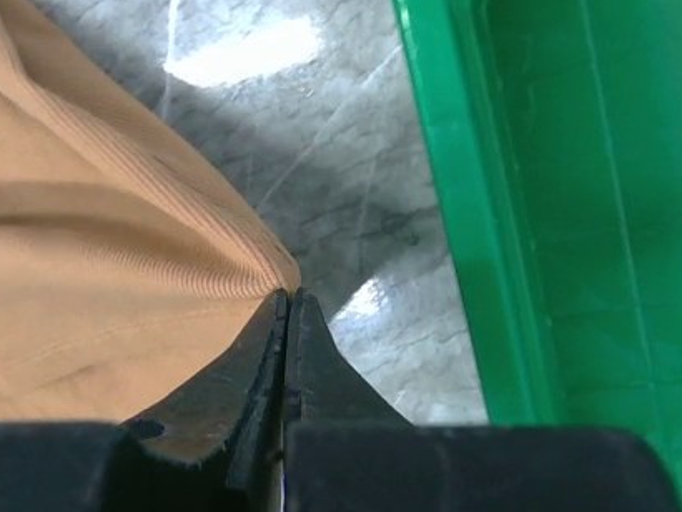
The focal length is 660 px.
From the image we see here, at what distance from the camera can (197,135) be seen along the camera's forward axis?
0.225 meters

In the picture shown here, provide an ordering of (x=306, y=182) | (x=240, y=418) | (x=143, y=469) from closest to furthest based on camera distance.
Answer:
(x=143, y=469)
(x=240, y=418)
(x=306, y=182)

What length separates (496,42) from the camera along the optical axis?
19.7 centimetres

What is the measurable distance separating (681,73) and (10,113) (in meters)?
0.217

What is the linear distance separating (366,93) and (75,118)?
9.3 cm

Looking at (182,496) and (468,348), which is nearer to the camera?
(182,496)

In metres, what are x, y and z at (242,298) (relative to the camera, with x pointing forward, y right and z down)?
(0.198, -0.030, 0.013)

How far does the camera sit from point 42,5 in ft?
0.731

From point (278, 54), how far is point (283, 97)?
0.046 ft

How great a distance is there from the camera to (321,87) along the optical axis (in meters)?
0.212

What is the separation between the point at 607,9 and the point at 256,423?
6.59 inches

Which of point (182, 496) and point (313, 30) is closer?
point (182, 496)

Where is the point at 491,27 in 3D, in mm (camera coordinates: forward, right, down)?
(196, 45, -69)

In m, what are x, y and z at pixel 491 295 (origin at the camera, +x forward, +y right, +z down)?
(0.157, 0.036, 0.009)

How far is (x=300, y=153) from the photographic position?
22.0cm

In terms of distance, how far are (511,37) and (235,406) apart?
0.155 m

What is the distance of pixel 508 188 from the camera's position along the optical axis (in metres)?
0.204

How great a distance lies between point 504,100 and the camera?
20.1 cm

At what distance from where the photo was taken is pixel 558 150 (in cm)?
20.2

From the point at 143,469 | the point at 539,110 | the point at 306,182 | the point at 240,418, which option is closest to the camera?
the point at 143,469

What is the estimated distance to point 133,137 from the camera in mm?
203

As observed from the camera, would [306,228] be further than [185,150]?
Yes

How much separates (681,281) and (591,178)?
43 millimetres
